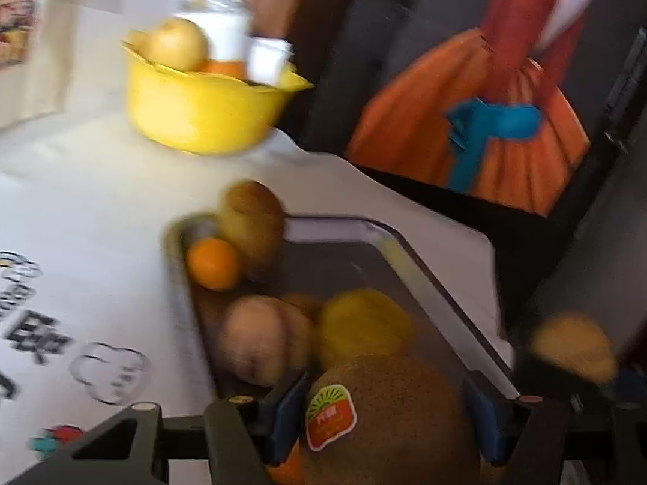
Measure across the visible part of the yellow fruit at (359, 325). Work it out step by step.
Actual size ≈ 5.3 cm
Endpoints: (316, 333), (409, 316)
Size in the image = √((409 − 316)² + (333 − 316)²) = 95 px
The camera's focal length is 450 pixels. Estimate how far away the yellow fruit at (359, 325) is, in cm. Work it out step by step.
Distance from the camera = focal length × actual size ÷ size in the image = 450 × 5.3 ÷ 95 = 25.1 cm
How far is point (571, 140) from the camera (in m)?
1.023
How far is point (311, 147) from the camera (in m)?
0.810
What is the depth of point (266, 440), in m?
0.105
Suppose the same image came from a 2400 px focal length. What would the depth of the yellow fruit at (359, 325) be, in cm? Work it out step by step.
Distance from the camera = focal length × actual size ÷ size in the image = 2400 × 5.3 ÷ 95 = 133.9 cm
